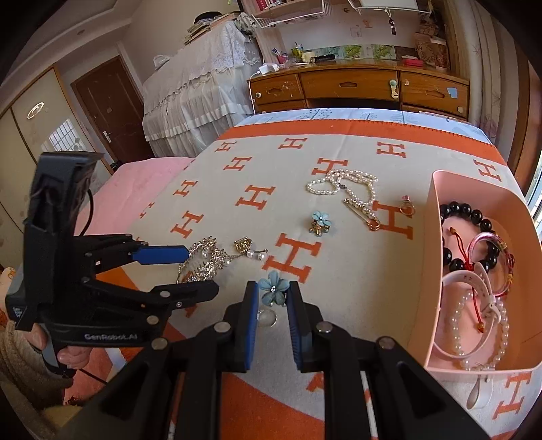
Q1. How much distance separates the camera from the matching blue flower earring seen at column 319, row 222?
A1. 194 millimeters.

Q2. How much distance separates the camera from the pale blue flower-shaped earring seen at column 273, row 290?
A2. 127 millimeters.

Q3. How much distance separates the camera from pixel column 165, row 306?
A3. 116 millimeters.

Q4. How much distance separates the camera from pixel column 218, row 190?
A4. 315 millimeters.

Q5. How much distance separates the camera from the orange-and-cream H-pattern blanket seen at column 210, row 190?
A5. 325 millimeters.

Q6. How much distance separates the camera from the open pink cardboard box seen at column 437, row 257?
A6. 106 millimeters.

